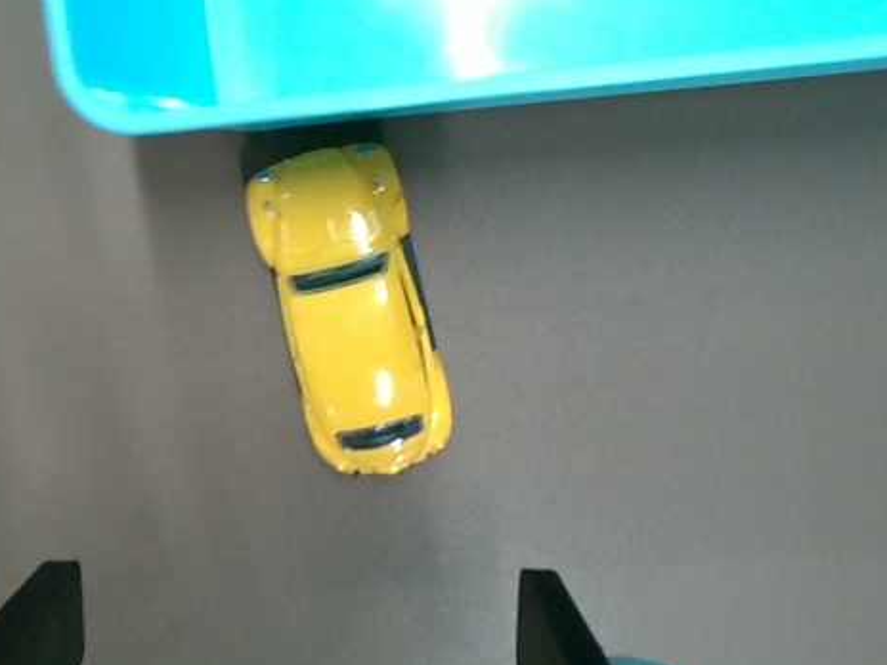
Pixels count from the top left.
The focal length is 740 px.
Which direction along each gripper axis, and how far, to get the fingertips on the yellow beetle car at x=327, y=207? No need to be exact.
right: 0.00 metres, up: 0.09 metres, forward: 0.07 metres
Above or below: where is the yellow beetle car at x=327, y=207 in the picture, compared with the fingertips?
above
